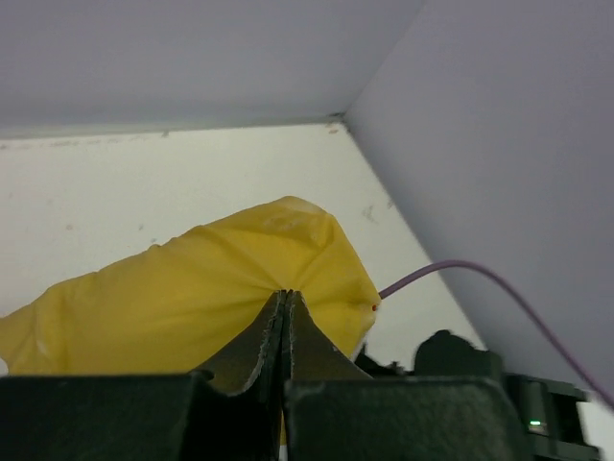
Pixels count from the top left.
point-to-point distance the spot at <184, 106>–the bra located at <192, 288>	60 centimeters
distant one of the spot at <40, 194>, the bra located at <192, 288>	the spot at <40, 194>
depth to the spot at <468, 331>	77 centimeters
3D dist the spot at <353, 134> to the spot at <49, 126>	67 centimeters
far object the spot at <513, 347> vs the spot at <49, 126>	the spot at <513, 347>
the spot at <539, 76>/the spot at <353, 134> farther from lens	the spot at <353, 134>
